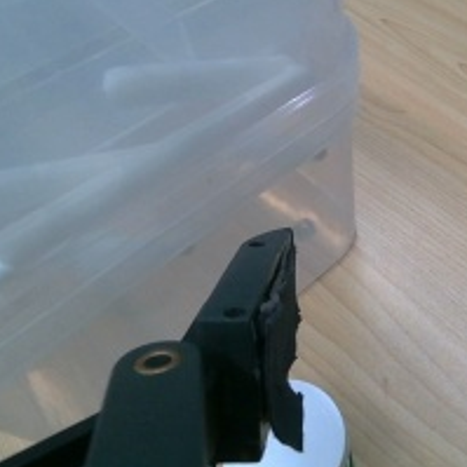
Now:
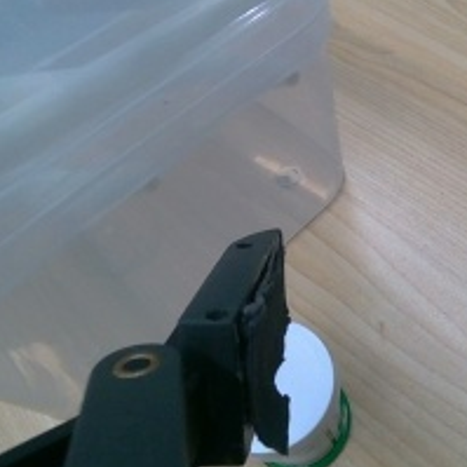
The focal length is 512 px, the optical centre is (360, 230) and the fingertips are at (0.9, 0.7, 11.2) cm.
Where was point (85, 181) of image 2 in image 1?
[134, 250]
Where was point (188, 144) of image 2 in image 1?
[226, 214]
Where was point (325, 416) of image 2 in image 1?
out of view
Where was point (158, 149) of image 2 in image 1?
[200, 219]
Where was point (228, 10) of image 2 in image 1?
[274, 99]
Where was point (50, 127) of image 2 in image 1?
[109, 203]
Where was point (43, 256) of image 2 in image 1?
[89, 318]
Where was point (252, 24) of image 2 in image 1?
[293, 111]
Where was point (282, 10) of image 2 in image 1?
[321, 98]
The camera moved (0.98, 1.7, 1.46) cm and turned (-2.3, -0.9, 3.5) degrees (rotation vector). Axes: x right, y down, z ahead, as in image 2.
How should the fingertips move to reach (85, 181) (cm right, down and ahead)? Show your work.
Match in image 1: (134, 250)
Lens distortion: small
Corrected for the turn = (134, 250) rotated by (2.3, 0.9, -3.5) degrees = (145, 243)
Parallax in y = 243 - 181 = 62 px
Pixels from centre = 243 - 230 = 13 px
Depth = (focal length * move down - pixels from centre * move ahead) / parallax = (512 * 1.7 - 13 * 1.46) / 62 = (870.4 - 18.98) / 62 = 851.42 / 62 = 13.7 cm
Right of the camera = (x - centre x) * depth / focal length = (85 - 360) * 13.7 / 512 = -7.4 cm
Down from the camera = (y - centre y) * depth / focal length = (181 - 230) * 13.7 / 512 = -1.3 cm
Offset = (right, down, depth) - fingertips = (-7.4, -1.3, 13.7) - (0.9, 0.7, 11.2) = (-8.3, -2.0, 2.5) cm
Is that point where the fingertips would close? no
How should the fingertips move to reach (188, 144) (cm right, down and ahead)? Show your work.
Match in image 1: (226, 214)
Lens distortion: small
Corrected for the turn = (226, 214) rotated by (2.3, 0.9, -3.5) degrees = (233, 201)
Parallax in y = 201 - 144 = 57 px
Pixels from centre = 201 - 230 = -29 px
Depth = (focal length * move down - pixels from centre * move ahead) / parallax = (512 * 1.7 - (-29) * 1.46) / 57 = (870.4 - (-42.34)) / 57 = 912.74 / 57 = 16.0 cm
Right of the camera = (x - centre x) * depth / focal length = (188 - 360) * 16.0 / 512 = -5.4 cm
Down from the camera = (y - centre y) * depth / focal length = (144 - 230) * 16.0 / 512 = -2.7 cm
Offset = (right, down, depth) - fingertips = (-5.4, -2.7, 16.0) - (0.9, 0.7, 11.2) = (-6.3, -3.4, 4.8) cm
Is that point where the fingertips would close? no
